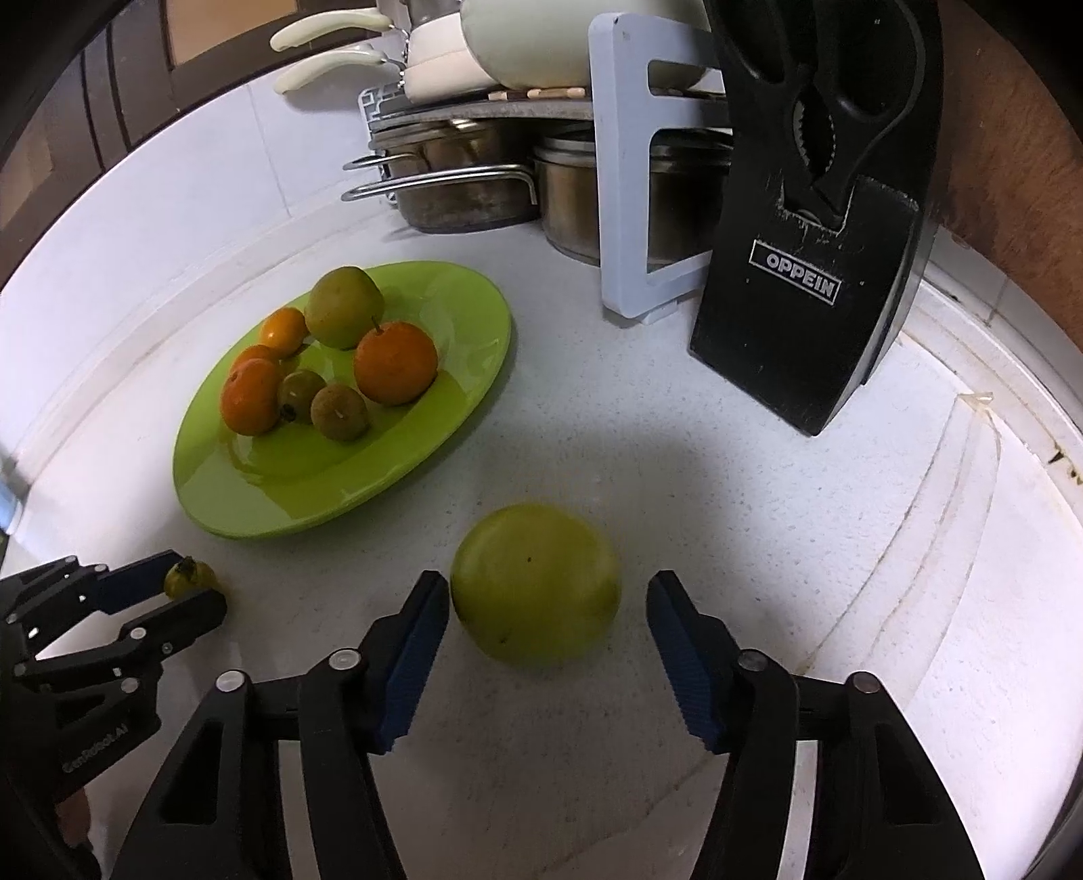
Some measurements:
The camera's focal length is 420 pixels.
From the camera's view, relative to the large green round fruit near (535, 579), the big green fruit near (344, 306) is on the left.
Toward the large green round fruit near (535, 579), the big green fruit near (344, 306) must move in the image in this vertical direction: down.
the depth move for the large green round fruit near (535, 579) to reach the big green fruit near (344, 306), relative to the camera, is farther
